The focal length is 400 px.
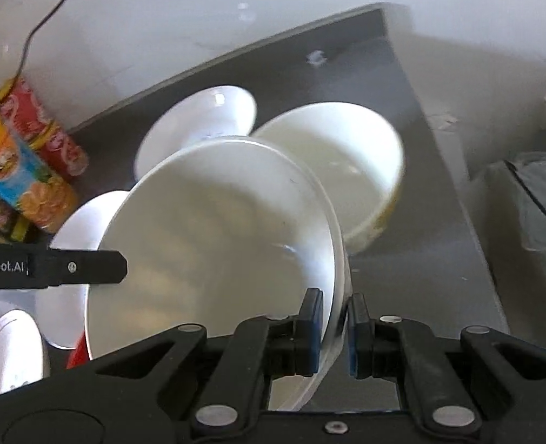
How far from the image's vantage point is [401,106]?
415mm

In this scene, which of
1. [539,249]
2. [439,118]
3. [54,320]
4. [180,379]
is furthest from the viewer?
[439,118]

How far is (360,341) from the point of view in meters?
0.097

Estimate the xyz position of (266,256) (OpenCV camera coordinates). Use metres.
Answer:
(-0.004, 0.017, 0.207)

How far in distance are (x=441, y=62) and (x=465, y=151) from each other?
0.740 feet

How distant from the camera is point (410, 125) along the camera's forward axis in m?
0.395

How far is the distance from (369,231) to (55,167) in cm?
53.2

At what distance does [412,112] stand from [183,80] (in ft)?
1.085

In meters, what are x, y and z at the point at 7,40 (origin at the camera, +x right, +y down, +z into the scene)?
(-0.418, -0.262, 0.469)

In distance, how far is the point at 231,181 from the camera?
0.197 metres

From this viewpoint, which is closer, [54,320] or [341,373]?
[341,373]

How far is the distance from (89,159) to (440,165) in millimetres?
554

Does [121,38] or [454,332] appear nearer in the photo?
[454,332]

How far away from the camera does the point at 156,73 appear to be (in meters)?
0.556

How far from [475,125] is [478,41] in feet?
0.612

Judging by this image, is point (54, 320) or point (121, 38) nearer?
point (54, 320)

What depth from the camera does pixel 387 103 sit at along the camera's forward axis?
42.6 centimetres

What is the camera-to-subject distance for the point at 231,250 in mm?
213

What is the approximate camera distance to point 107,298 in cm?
19.6

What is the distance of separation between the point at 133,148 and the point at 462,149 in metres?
0.565

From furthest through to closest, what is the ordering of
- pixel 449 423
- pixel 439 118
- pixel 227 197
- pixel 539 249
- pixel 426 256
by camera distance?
pixel 439 118 > pixel 539 249 > pixel 426 256 > pixel 227 197 > pixel 449 423

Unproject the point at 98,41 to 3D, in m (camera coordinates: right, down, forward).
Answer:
(-0.262, -0.252, 0.501)

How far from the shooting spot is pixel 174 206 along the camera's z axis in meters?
0.208
